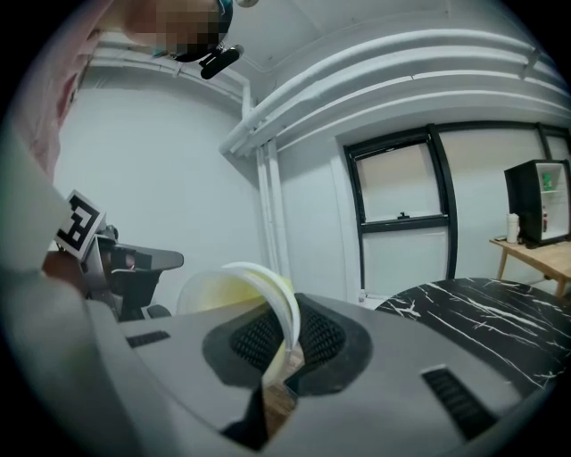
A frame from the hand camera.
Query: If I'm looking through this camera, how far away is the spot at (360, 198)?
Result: around 129.0 centimeters
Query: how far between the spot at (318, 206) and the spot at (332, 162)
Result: around 44.3 centimeters
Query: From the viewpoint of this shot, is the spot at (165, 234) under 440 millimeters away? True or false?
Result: false
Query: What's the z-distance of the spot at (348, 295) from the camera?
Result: around 116.4 centimeters
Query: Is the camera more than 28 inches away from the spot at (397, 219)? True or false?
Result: true
